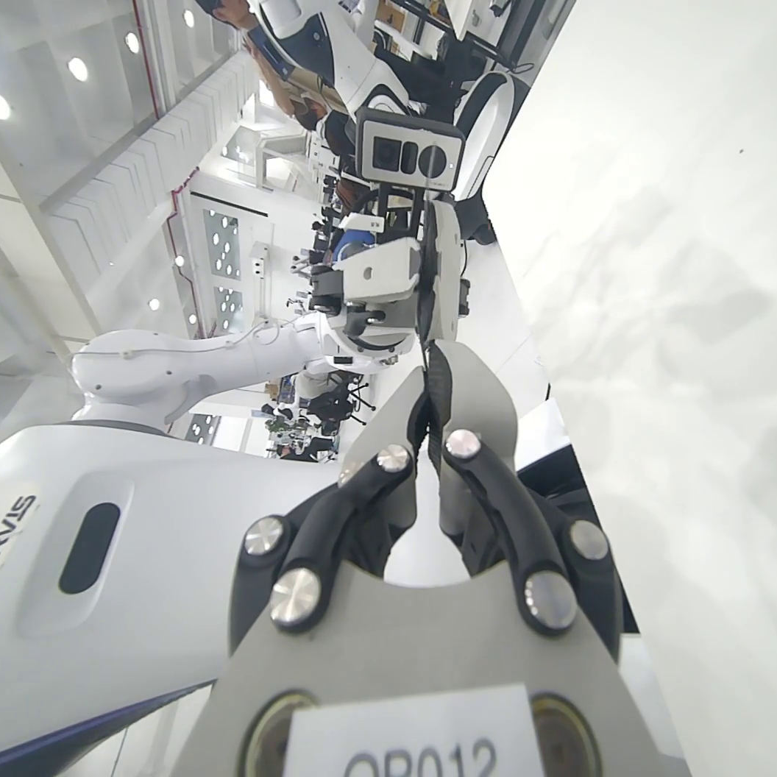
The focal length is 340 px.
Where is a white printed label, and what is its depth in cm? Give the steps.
Location: (479, 732)
Opposite edges: (291, 730), (533, 730)
Apparent size = 533 - 291 = 242 px
Actual size: about 3.2 cm
Depth = focal length * actual size / apparent size = 340 * 3.2 / 242 = 4.5 cm
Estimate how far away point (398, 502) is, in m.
0.084
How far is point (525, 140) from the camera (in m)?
0.427
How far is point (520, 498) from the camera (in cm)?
7.3
